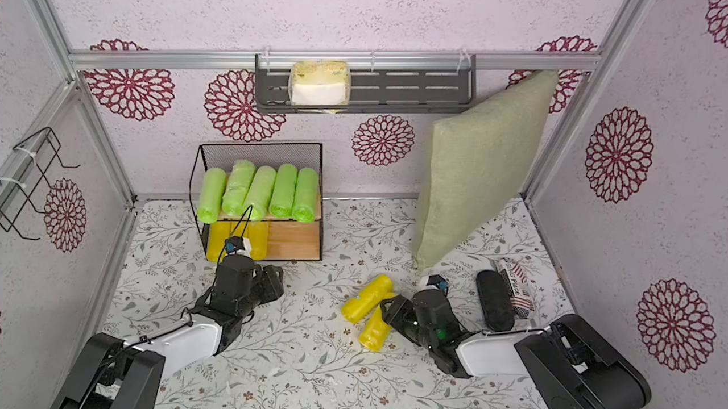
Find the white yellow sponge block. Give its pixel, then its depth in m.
(315, 84), 0.926 m
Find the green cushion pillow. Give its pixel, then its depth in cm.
(478, 158), 86.2 cm
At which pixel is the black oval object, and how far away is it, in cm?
(495, 297), 99.8 cm
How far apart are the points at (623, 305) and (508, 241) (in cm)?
29.2
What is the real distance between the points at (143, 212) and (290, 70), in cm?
59.6
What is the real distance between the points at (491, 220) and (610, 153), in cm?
31.7
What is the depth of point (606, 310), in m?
0.976
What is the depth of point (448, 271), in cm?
107.6
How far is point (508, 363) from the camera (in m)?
0.594
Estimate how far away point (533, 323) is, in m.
0.981
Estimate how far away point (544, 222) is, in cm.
123.0
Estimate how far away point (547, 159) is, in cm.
115.9
